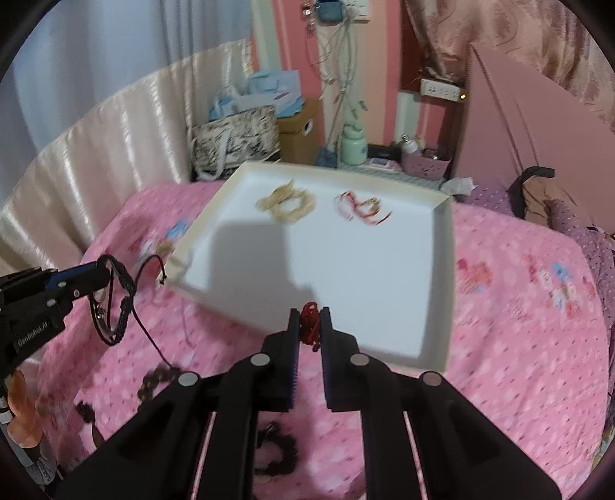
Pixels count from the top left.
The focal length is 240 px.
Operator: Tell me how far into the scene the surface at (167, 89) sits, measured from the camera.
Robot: 34.0 centimetres.
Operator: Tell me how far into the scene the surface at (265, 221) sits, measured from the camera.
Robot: 32.6 centimetres.
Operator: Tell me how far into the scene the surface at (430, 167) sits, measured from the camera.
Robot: 76.5 centimetres.
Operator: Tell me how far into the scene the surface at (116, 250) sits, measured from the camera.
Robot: 32.2 centimetres.
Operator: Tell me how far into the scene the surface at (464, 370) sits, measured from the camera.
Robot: 18.3 centimetres.
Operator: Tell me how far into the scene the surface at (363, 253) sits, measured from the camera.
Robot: 28.1 centimetres.
